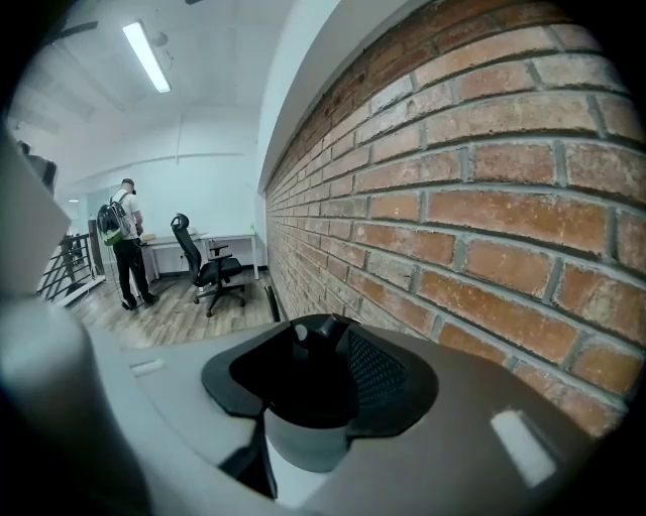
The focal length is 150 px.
Point 434,258 closer than the office chair seen at 207,265? Answer: yes
farther from camera: point 340,265 or point 446,265? Tell me briefly. Answer: Depth comparison of point 340,265 and point 446,265: the farther is point 340,265.
Guess how far point 316,157 is from the lens. In m, please. Tell me briefly. Answer: The camera is separated from point 316,157 by 0.518 m.
